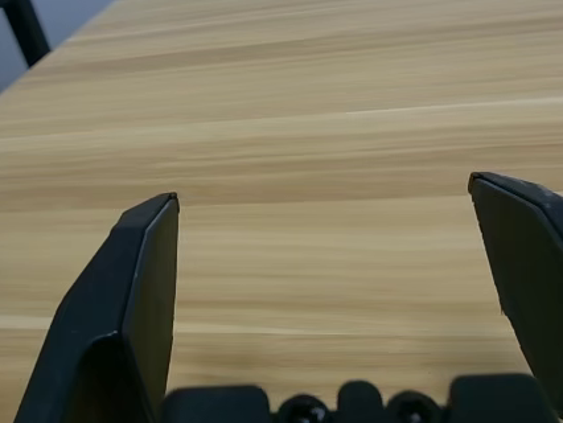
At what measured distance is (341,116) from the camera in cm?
29.1

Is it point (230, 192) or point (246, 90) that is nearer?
point (230, 192)

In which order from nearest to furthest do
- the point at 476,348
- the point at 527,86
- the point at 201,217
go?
the point at 476,348
the point at 201,217
the point at 527,86

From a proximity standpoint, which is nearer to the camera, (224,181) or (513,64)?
(224,181)

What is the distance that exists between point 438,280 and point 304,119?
0.135m

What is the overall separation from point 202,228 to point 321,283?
0.061 meters

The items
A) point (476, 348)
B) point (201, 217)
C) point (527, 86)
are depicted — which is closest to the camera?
point (476, 348)

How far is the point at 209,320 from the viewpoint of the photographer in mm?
188

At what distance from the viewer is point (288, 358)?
17.1 cm

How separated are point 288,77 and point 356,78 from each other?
44mm

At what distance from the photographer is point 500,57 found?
323 millimetres

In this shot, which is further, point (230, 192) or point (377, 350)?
point (230, 192)

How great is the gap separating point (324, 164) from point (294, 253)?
2.49 inches

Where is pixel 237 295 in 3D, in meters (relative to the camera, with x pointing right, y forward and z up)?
(-0.017, 0.196, -0.031)

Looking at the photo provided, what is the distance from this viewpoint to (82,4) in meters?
1.032

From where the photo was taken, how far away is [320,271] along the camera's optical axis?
20.1cm

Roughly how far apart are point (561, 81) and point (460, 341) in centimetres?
19.3

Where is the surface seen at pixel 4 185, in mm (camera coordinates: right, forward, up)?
(-154, 284, 14)

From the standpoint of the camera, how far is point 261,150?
27.3 cm

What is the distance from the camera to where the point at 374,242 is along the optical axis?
21.1 cm

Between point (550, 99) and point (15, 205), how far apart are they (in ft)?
0.942

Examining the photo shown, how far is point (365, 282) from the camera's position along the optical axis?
0.195 metres

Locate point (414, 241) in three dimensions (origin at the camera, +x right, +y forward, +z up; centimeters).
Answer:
(5.2, 20.9, -1.1)
